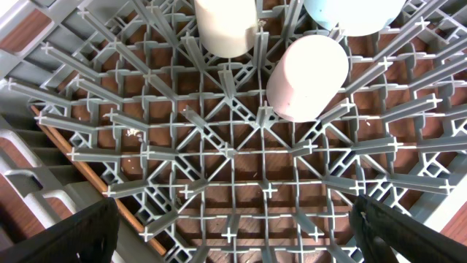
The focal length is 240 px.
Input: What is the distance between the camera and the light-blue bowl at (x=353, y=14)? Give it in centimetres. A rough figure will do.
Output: 25 centimetres
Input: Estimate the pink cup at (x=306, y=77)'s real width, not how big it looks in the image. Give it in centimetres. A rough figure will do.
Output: 6 centimetres
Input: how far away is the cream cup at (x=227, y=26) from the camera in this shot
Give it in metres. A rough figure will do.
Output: 0.24 metres
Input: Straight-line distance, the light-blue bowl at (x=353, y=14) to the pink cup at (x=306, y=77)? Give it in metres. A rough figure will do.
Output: 0.11 metres
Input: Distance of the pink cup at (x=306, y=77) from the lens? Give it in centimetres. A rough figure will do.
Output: 20 centimetres
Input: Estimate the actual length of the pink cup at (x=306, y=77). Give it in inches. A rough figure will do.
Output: 4 inches
